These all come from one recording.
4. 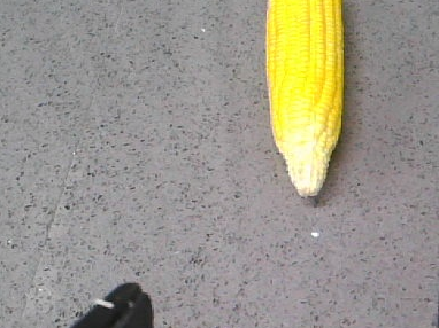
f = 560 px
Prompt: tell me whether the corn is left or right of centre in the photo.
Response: Right

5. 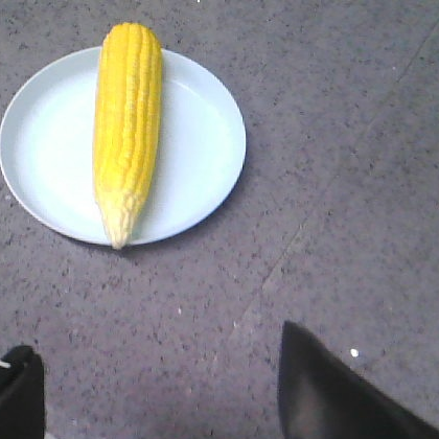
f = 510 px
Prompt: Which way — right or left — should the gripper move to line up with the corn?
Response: Left

